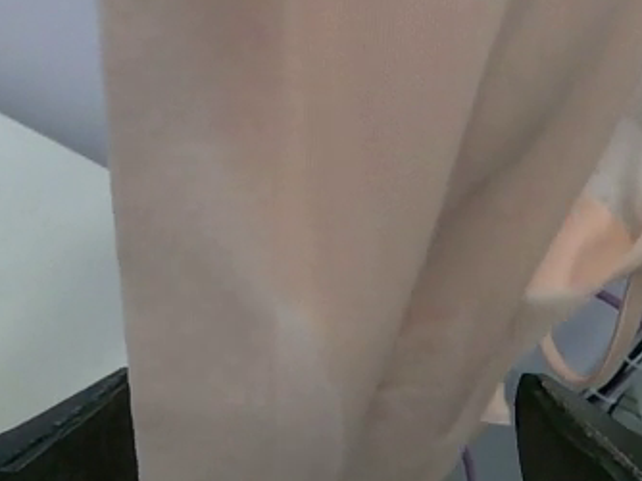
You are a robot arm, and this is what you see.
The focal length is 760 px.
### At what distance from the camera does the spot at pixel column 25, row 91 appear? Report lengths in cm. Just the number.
84.0

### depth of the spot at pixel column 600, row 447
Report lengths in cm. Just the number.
9.8

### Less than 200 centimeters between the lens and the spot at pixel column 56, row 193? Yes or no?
Yes.

